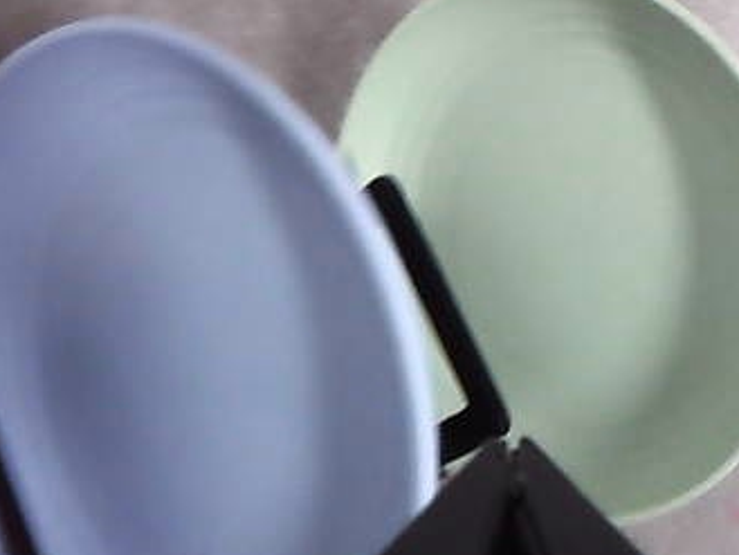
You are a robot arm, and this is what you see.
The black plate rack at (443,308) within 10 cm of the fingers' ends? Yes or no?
No.
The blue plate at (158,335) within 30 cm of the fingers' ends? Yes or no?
Yes.
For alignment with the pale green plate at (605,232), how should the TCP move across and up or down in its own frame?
Right 3.4 cm and down 4.8 cm.
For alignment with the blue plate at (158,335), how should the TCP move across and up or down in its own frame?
Left 10.4 cm and down 5.3 cm.
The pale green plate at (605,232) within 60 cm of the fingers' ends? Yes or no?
Yes.
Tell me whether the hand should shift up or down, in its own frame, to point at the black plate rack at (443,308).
Down.
